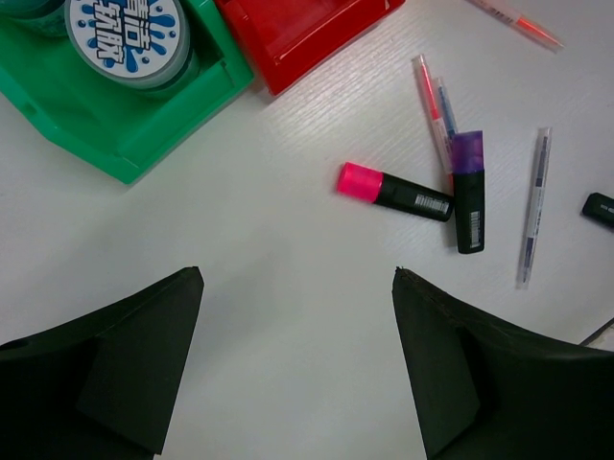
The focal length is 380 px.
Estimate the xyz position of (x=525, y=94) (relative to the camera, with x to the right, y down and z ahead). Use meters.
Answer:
(0.191, -0.121, 0.331)

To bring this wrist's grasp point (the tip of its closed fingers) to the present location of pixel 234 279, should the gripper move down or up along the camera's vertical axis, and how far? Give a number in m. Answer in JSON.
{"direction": "down", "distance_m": 0.023}

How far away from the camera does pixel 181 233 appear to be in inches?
12.04

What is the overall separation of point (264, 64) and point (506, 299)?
0.31 metres

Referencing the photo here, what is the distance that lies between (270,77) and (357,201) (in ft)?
0.41

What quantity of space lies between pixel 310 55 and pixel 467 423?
24.6 centimetres

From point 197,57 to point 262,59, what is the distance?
5.4cm

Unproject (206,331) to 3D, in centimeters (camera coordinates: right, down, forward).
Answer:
(-9.0, 8.7, 32.5)

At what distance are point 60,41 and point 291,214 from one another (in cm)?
20.8

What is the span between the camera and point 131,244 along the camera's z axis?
0.988 feet

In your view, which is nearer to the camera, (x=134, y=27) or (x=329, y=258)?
(x=134, y=27)

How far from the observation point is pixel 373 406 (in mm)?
367

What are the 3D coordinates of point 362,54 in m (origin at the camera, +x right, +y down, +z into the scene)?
(0.042, -0.143, 0.302)

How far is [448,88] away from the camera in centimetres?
31.9

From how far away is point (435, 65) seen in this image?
1.029ft

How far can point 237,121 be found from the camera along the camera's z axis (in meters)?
0.30

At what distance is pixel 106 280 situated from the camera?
0.30 meters

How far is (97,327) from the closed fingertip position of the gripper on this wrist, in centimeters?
7.6

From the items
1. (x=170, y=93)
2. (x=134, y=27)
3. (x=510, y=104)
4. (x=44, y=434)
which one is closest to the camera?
(x=44, y=434)

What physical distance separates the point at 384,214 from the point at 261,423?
22.5cm

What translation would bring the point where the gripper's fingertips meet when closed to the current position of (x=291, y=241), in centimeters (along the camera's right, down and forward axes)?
(-1.0, -0.9, 17.3)

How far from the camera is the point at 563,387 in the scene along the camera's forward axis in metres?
0.05

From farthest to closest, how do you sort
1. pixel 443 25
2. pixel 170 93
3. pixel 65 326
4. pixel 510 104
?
pixel 510 104 → pixel 443 25 → pixel 170 93 → pixel 65 326

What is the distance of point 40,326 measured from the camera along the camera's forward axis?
0.989 ft

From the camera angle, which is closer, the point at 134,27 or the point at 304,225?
the point at 134,27

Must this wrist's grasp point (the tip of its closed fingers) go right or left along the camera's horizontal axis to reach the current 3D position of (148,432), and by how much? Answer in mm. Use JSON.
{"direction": "left", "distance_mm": 38}

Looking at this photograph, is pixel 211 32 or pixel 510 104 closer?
pixel 211 32
